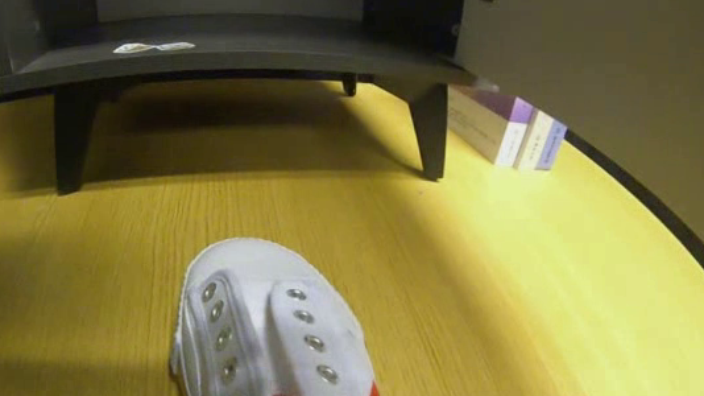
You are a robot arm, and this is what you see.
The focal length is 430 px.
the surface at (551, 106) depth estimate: 25.2 centimeters
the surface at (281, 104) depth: 52.2 centimeters
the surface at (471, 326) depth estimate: 25.6 centimeters
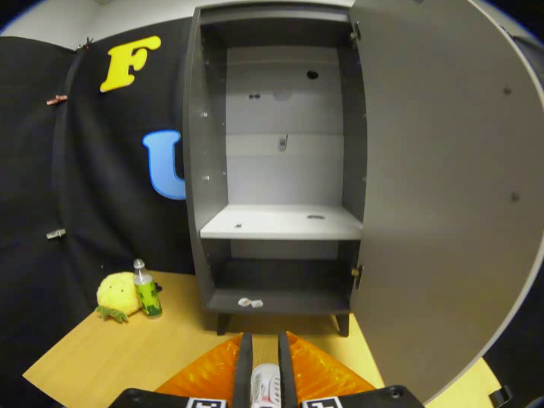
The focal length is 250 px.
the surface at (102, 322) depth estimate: 51.7 centimeters
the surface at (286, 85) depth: 66.0 centimeters
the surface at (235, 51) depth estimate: 63.8 centimeters
